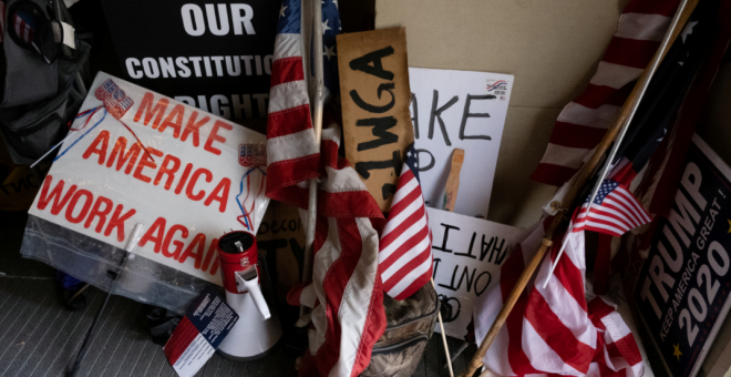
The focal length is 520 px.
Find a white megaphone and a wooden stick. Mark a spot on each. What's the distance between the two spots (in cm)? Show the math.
White megaphone: at (245, 301), depth ~ 147.3 cm
Wooden stick: at (453, 180), depth ~ 150.7 cm
Difference in the image plane ~ 68.9 cm
Depth difference = 150.7 - 147.3 = 3.4 cm
Distance = sqrt(difference in the image plane**2 + depth difference**2) = sqrt(68.9**2 + 3.4**2) = 69.0 cm
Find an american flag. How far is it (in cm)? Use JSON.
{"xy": [407, 236], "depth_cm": 136.2}
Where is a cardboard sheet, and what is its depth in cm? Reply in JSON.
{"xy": [376, 108], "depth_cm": 134.0}
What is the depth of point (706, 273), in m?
1.329
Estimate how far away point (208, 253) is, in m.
1.456
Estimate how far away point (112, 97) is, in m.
1.462
